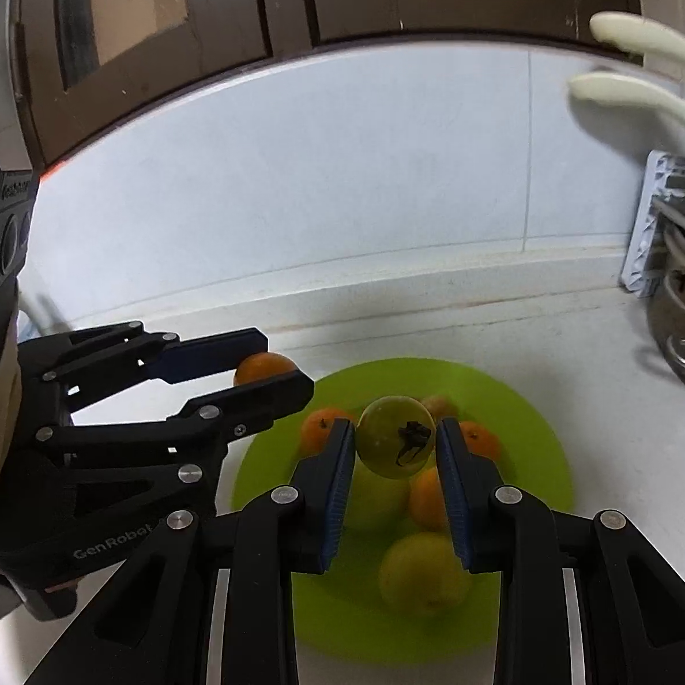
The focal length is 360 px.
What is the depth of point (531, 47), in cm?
20.8
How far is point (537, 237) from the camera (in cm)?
32.6
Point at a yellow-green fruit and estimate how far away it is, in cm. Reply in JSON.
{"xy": [394, 436], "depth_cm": 11.5}
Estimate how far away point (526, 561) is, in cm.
5.5
